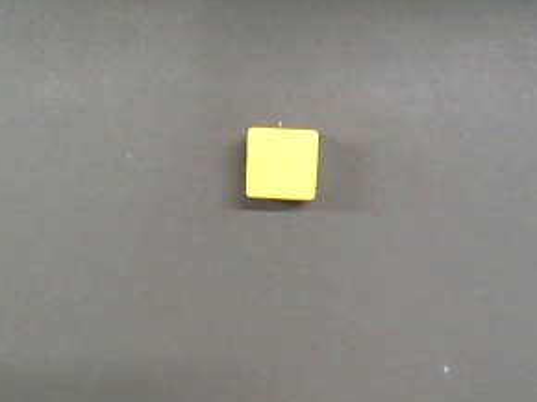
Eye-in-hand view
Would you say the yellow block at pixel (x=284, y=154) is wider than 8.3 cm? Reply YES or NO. NO.
